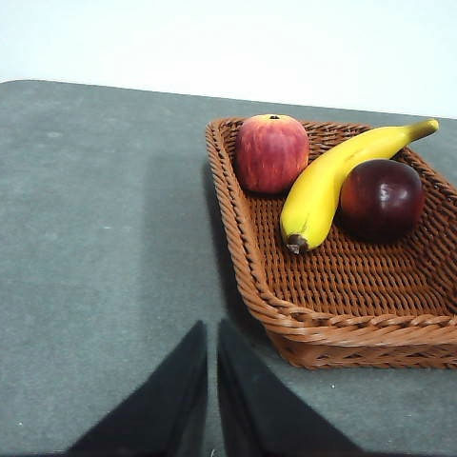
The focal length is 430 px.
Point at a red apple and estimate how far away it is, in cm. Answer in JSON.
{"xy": [272, 147], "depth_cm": 37.6}
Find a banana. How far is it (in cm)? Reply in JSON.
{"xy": [312, 200], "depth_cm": 33.8}
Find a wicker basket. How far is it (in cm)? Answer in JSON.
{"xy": [420, 300], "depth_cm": 30.9}
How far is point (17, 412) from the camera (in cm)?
21.9
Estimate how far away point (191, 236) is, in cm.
36.3
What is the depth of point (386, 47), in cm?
67.1
